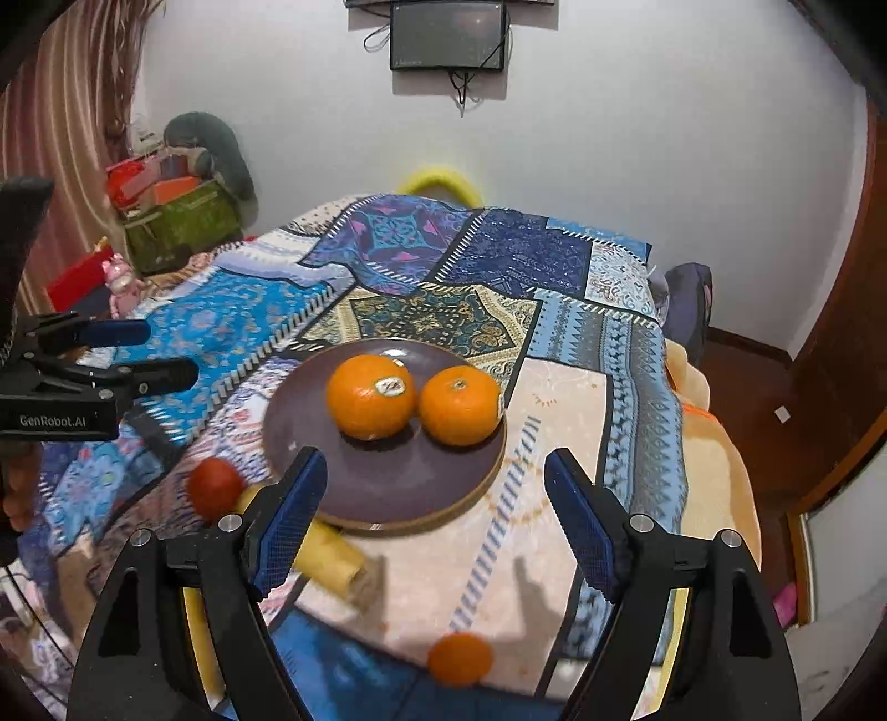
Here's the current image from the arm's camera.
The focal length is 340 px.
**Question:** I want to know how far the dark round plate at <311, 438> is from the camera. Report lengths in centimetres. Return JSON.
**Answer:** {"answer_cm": 26}

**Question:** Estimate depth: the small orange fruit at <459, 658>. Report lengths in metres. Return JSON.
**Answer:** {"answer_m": 0.13}

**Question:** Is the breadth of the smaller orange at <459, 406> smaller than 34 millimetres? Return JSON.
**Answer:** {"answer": false}

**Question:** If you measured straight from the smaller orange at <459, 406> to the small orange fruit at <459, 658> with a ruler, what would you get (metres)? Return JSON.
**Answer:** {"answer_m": 0.17}

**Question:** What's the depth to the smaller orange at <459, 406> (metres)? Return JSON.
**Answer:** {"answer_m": 0.24}

